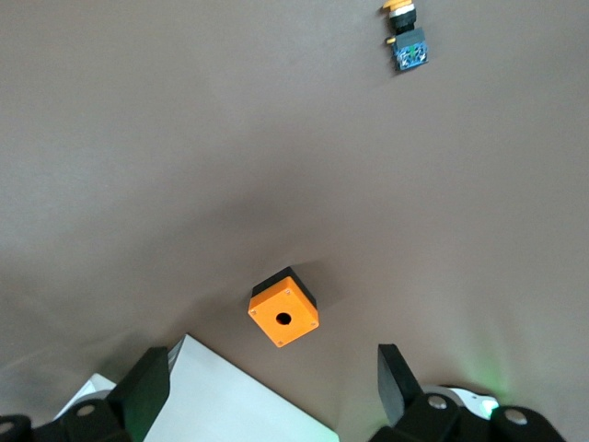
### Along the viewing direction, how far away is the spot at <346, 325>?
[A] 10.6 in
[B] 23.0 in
B

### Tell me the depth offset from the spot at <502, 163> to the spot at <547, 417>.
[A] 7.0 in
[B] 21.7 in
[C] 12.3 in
A

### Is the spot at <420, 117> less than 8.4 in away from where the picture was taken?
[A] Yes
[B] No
B

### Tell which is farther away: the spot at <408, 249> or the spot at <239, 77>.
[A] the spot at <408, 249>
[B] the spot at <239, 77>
A

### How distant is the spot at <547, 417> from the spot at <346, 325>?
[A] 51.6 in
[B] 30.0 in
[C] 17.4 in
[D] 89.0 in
C

